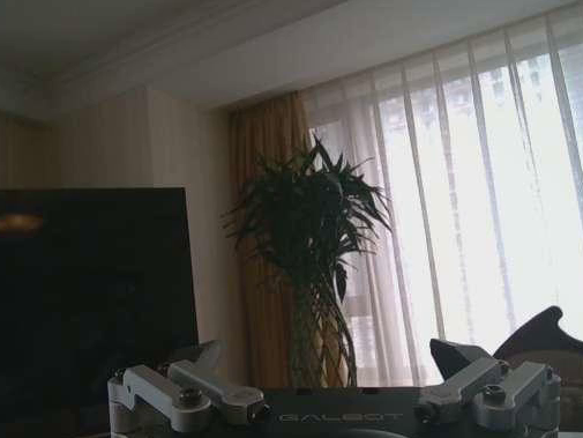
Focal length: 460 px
What's the range from the camera to pixel column 37, row 219? Approximately 6.3 ft.
Give me the depth of pixel column 254, row 168. Approximately 9.2 ft.
Under 15 ft from the camera, pixel column 450, row 265? Yes.
Pixel column 448, row 109 to pixel column 450, row 265, how far? Approximately 2.8 ft.
Give the 3D distance separating pixel column 404, row 162 and pixel column 247, row 136. Approximately 3.2 ft.
What's the as-the-crow-flies distance from pixel column 182, row 245 to pixel column 254, row 168? Approximately 2.9 ft.
